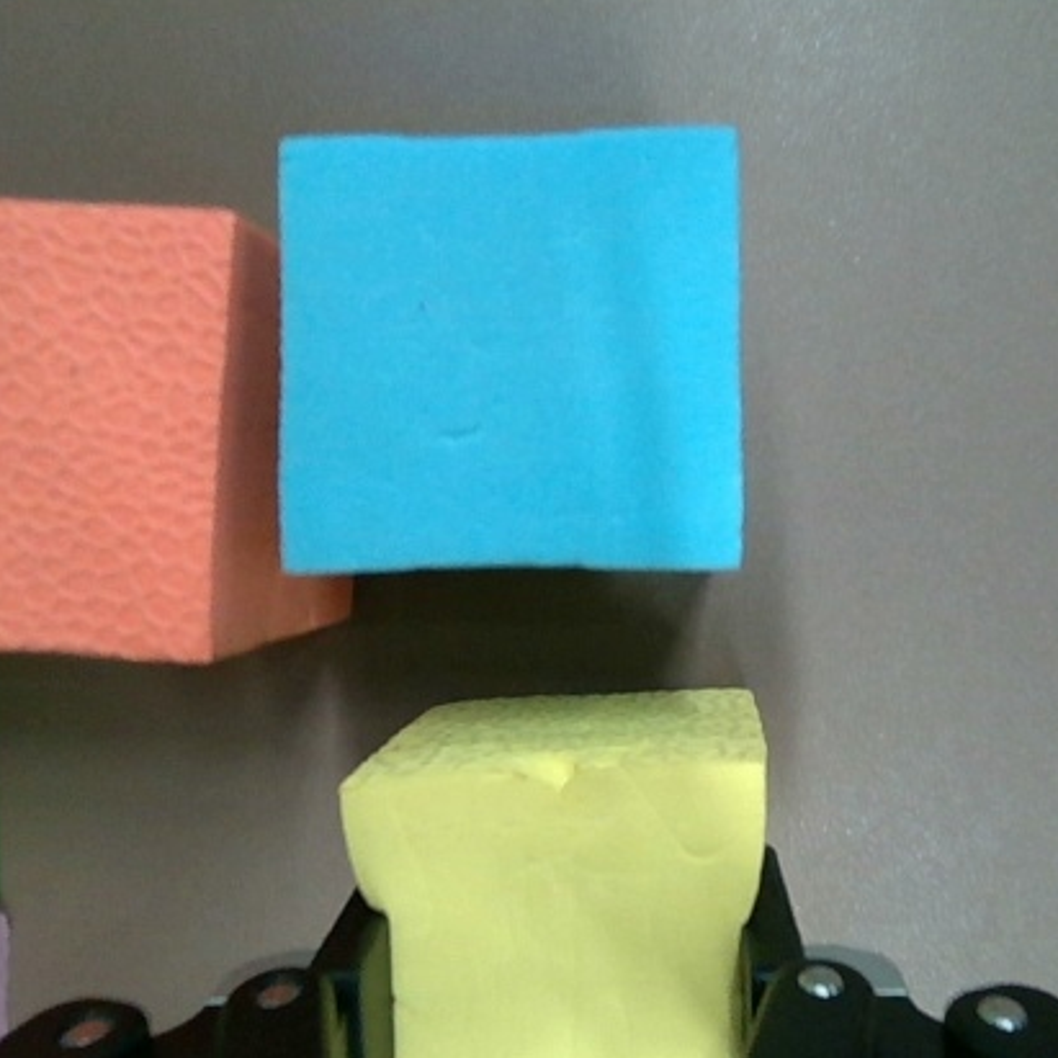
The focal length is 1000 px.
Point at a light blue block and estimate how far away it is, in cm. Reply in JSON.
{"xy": [513, 307], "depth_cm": 13.1}
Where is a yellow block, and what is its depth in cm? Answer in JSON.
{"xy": [559, 850], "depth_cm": 12.7}
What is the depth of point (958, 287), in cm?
19.0
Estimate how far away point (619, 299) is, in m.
0.13
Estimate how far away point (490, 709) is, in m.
0.17
